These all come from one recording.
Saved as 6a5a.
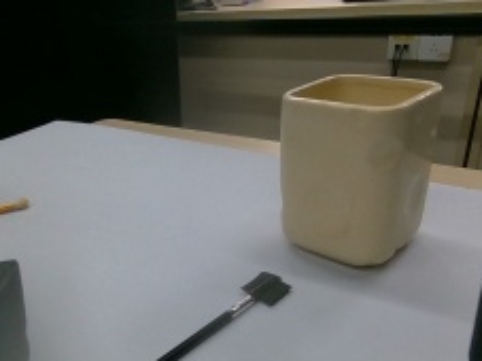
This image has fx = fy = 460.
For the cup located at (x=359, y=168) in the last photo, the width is 3.9 inches.
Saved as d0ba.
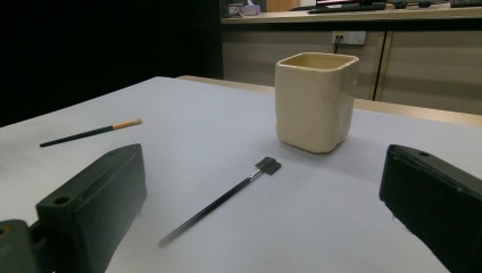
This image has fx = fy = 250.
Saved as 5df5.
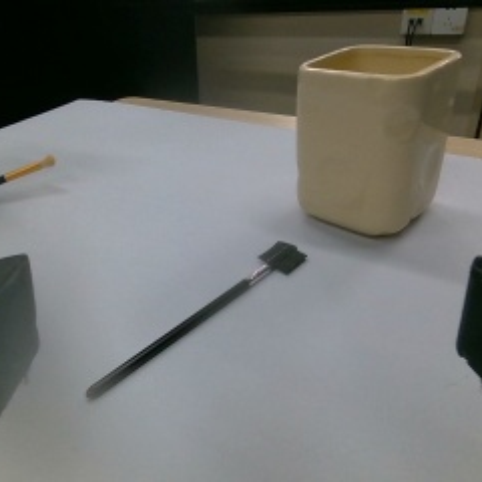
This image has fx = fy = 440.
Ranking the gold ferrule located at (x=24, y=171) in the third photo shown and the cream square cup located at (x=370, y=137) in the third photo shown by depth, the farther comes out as the gold ferrule.
